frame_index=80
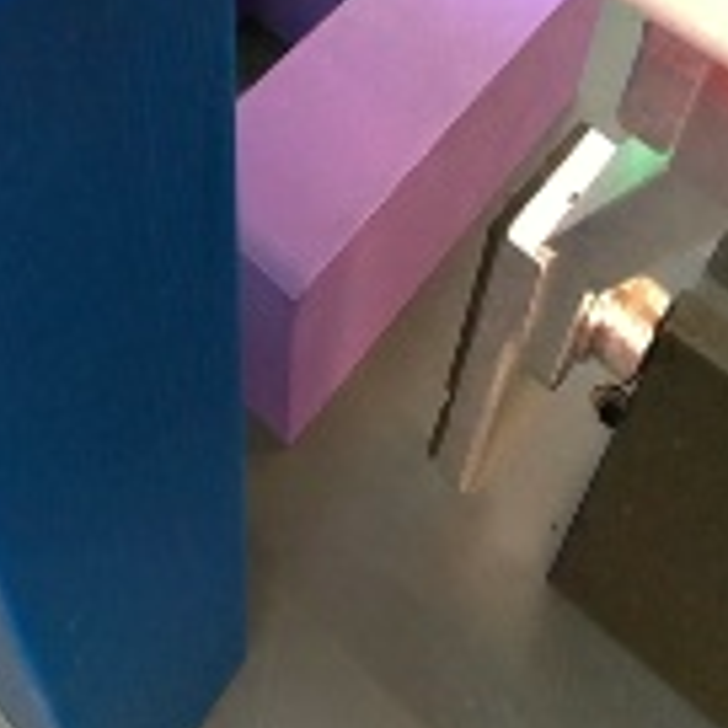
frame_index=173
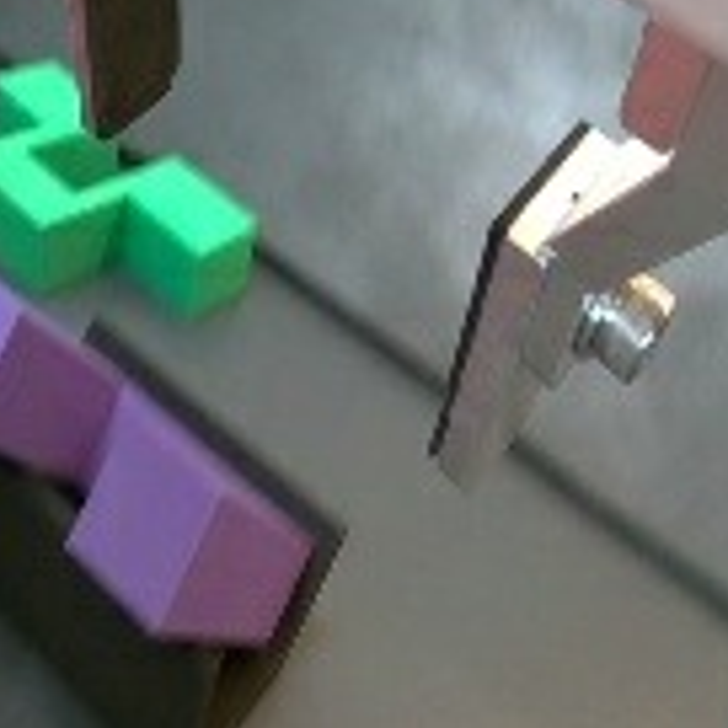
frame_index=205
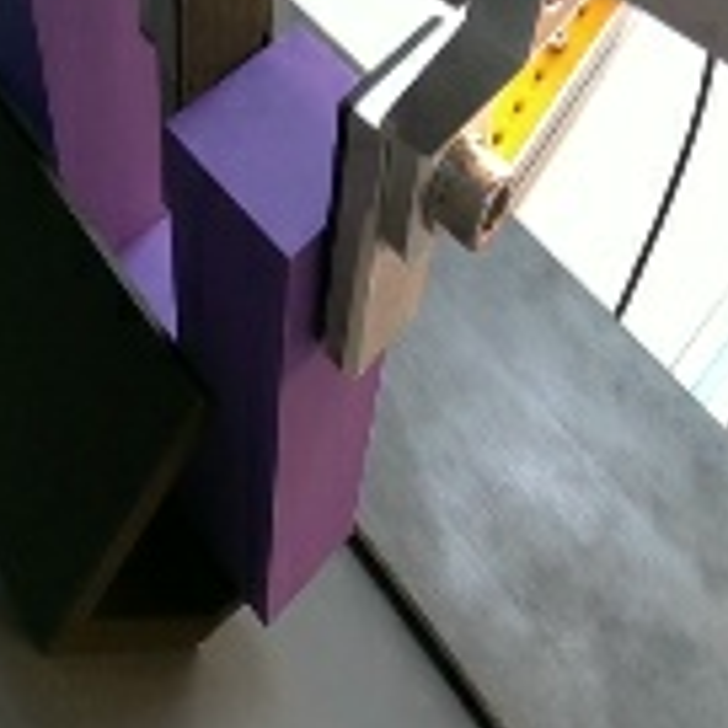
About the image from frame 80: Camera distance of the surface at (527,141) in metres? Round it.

0.19 metres.

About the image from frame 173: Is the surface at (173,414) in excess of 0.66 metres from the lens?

Nope.

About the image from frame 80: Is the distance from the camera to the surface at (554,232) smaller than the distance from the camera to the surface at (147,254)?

Nope.

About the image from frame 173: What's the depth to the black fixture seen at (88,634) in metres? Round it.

0.24 metres.

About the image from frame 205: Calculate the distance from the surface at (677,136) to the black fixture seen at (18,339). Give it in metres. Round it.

0.51 metres.

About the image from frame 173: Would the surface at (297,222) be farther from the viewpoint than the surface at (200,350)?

Yep.

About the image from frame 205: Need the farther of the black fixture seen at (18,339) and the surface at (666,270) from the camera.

The surface at (666,270).

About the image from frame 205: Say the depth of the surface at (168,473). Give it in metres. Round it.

0.15 metres.

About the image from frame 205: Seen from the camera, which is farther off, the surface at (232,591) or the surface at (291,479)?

The surface at (232,591).

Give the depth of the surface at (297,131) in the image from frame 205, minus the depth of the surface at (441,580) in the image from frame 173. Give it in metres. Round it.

-0.22 metres.

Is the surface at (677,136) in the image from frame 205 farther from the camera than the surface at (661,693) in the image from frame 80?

Yep.

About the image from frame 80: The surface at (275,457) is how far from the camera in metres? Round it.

0.15 metres.

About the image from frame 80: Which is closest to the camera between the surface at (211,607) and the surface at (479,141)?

The surface at (211,607).

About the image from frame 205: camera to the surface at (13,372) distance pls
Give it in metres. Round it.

0.16 metres.

